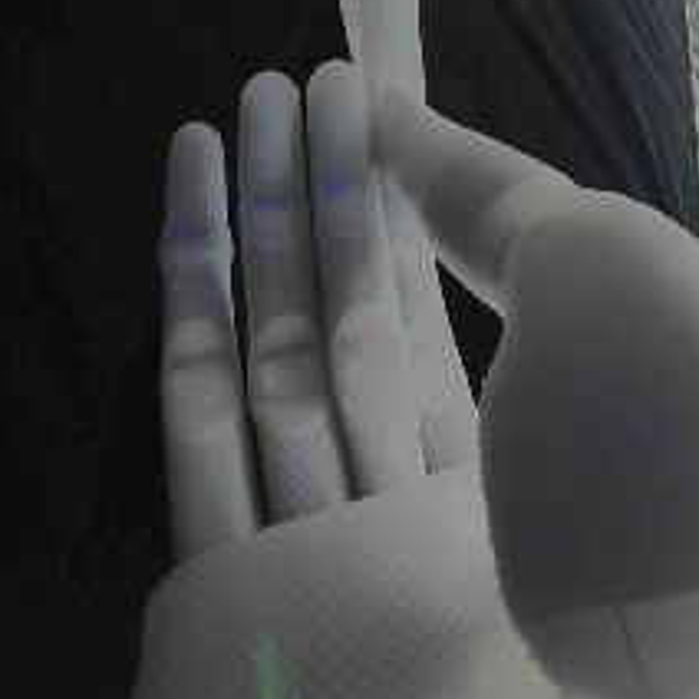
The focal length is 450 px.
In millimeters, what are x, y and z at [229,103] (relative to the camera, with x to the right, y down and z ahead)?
(-134, -194, 438)

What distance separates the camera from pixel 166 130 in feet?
1.329

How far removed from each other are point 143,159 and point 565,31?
90.4 centimetres

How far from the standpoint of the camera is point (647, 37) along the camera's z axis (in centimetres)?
111.5

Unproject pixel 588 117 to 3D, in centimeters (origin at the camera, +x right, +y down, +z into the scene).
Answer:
(51.8, -41.8, 83.0)

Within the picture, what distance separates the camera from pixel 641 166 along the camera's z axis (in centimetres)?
96.0

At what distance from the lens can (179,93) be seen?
412 millimetres

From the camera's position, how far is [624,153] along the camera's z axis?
0.914 meters

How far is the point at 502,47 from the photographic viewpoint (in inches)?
27.12

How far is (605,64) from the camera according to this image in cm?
90.5

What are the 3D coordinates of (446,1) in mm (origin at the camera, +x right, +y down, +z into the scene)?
(134, -455, 625)

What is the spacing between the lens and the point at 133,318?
1.267 ft

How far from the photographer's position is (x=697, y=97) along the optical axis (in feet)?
4.336

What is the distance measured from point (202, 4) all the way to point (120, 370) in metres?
0.302
